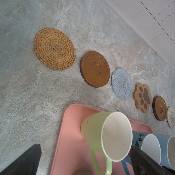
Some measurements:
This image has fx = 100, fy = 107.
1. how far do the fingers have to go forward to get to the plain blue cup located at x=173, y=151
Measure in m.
Still 0.118 m.
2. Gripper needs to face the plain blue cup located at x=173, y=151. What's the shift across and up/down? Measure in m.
0.256 m to the right and 0.183 m down.
